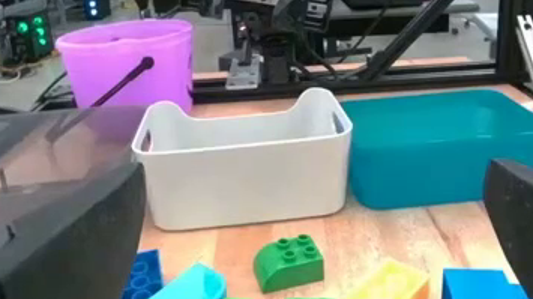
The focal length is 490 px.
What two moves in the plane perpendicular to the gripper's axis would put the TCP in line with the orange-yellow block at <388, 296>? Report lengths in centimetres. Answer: Go 7 centimetres right and 18 centimetres down.
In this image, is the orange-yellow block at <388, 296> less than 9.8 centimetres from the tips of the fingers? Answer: no
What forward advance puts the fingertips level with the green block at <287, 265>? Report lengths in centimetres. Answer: Still 19 centimetres.
